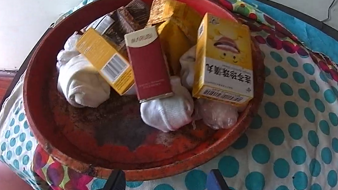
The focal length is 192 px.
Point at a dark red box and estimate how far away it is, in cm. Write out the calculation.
Pixel: (150, 68)
Edge pixels: (132, 68), (166, 60)
Span in the image = √((166 - 132)² + (68 - 60)²) = 35 px
Real span ≈ 2.9 cm
Distance = focal length × real span / span in the image = 192 × 2.9 / 35 = 15.9 cm
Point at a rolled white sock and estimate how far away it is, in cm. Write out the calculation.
Pixel: (167, 112)
Edge pixels: (150, 126), (188, 92)
Span in the image = √((188 - 150)² + (126 - 92)²) = 51 px
Real span ≈ 5.1 cm
Distance = focal length × real span / span in the image = 192 × 5.1 / 51 = 19.2 cm
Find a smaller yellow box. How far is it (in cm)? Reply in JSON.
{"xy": [106, 61], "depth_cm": 18.5}
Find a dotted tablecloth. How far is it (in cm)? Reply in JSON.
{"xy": [293, 143], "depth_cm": 20.4}
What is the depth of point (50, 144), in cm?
16.9
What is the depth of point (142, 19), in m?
0.235
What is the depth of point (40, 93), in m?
0.230
